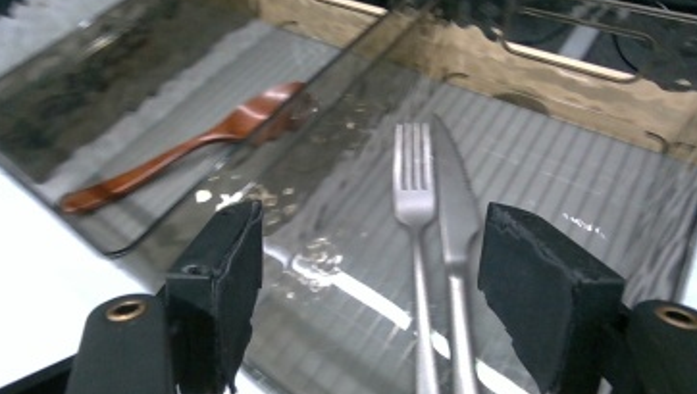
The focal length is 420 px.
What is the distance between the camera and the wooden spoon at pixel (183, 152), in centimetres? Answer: 28.6
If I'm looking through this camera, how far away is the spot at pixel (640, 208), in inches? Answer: 9.2
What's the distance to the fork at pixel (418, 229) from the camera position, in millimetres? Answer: 243
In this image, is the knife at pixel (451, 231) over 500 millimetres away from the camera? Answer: No.
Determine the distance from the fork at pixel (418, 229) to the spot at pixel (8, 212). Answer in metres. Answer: 0.285
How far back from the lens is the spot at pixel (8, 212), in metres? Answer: 0.285
